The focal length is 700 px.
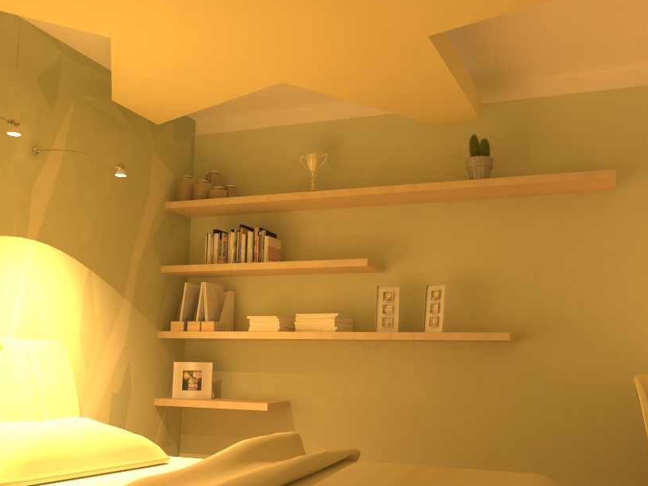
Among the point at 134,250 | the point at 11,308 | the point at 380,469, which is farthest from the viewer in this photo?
the point at 134,250

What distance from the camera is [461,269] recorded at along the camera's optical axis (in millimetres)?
3930

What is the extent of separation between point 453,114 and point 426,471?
2009 mm

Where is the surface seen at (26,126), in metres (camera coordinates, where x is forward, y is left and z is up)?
(3.36, 1.41, 0.55)

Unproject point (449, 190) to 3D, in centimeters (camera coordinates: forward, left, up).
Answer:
(375, -67, 28)

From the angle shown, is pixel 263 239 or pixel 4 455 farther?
pixel 263 239

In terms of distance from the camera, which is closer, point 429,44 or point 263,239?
point 429,44

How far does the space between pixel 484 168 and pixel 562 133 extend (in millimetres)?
507

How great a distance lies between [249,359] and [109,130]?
1579 mm

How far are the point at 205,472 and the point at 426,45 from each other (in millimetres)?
1921

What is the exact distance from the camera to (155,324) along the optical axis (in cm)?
424

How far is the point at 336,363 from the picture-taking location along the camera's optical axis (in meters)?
4.11

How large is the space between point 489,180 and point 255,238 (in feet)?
4.67

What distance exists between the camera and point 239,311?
14.5 feet

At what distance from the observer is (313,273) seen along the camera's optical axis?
4233mm

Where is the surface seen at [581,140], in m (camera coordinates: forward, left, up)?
(3.80, -1.40, 0.56)

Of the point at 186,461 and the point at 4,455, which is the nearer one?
the point at 4,455

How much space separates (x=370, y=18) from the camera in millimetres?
2766

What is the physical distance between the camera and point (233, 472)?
246 centimetres

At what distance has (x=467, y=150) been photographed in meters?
4.03

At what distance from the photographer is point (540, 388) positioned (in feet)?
12.0

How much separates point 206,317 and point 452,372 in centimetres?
148

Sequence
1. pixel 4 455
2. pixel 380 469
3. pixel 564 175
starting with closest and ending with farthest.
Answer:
1. pixel 4 455
2. pixel 380 469
3. pixel 564 175
